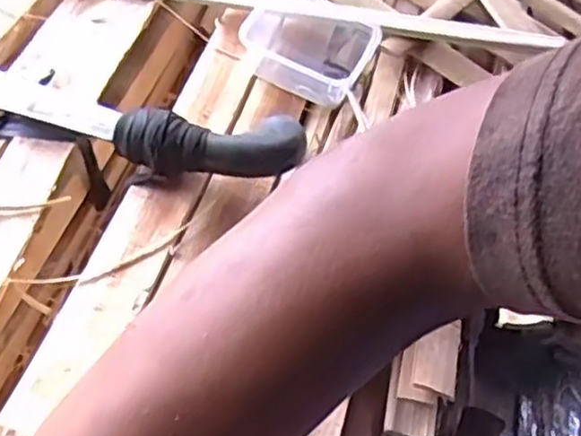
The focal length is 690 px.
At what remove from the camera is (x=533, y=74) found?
18.3cm

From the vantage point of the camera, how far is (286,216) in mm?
204

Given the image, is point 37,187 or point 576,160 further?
point 37,187

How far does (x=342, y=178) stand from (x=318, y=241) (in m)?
0.022

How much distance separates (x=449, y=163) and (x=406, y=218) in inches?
0.74

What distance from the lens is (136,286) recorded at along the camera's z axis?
0.480 m

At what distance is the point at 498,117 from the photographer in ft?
0.598

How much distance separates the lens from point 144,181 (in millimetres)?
533

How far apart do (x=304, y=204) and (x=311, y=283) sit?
26mm

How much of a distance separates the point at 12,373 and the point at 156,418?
358 millimetres

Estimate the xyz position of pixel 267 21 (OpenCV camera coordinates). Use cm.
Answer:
(-2.0, -17.7, 62.4)

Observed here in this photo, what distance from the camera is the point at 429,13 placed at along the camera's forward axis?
0.624m

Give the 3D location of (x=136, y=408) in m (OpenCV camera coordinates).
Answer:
(-0.043, 0.053, 0.195)

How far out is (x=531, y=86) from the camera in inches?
7.12

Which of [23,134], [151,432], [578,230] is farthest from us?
[23,134]

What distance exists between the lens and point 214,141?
51.0cm

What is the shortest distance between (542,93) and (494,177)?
2.5 cm

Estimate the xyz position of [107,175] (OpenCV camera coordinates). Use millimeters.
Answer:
(-165, -38, 628)

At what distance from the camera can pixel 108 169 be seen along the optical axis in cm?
62.7

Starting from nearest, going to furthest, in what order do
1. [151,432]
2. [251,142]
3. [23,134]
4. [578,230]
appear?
1. [578,230]
2. [151,432]
3. [251,142]
4. [23,134]

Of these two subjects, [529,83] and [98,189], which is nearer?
[529,83]

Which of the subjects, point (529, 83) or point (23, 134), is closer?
point (529, 83)

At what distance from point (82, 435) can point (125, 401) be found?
0.057 ft
